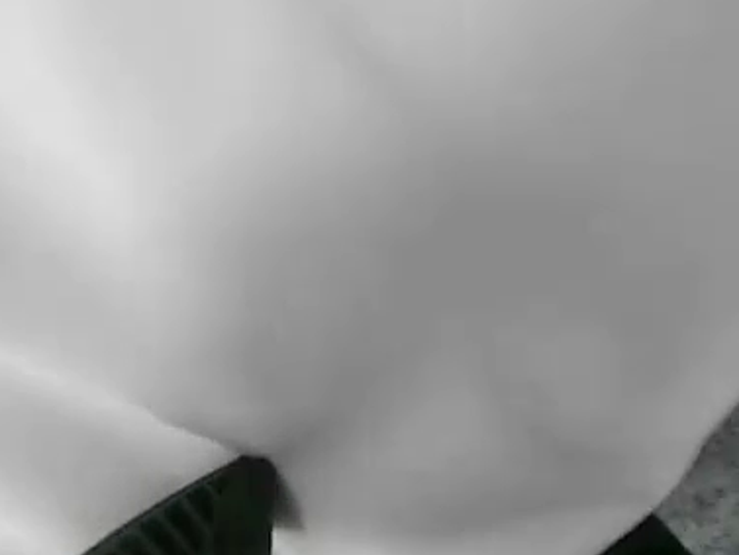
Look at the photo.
The point at 671,285 appears at a camera distance of 96 mm.
From the viewpoint of this photo, the point at 181,554 is 103 mm away.
The range from the camera to the point at 206,542 is 107 mm.
The point at 677,518 is at a depth of 129 mm.
The straight-line distance between the point at 718,516 and the point at 677,518 is 6 mm.
